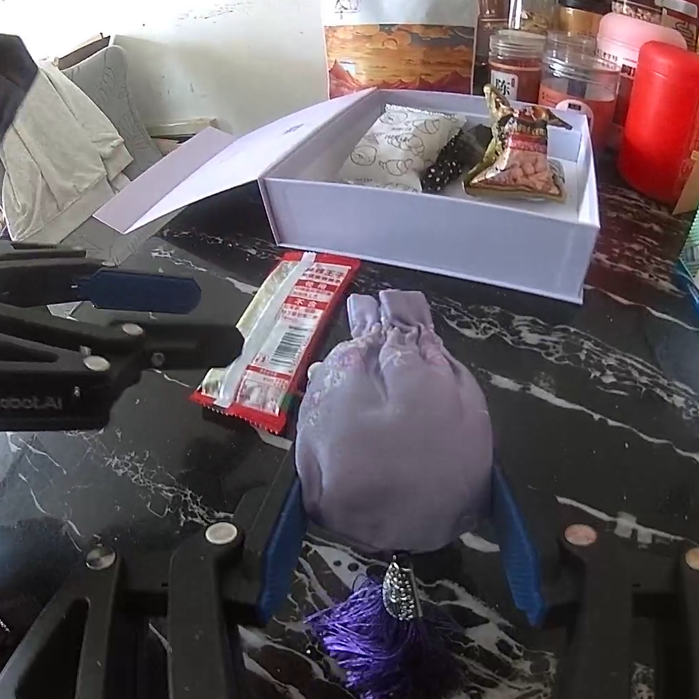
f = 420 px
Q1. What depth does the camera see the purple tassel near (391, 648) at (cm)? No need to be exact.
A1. 11 centimetres.

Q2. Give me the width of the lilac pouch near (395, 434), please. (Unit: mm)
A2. 50 millimetres.

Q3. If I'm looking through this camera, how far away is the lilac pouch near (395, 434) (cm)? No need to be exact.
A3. 10 centimetres.

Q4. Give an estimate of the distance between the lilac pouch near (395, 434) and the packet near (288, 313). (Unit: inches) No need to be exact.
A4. 7 inches.

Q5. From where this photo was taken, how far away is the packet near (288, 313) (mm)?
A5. 253 millimetres.

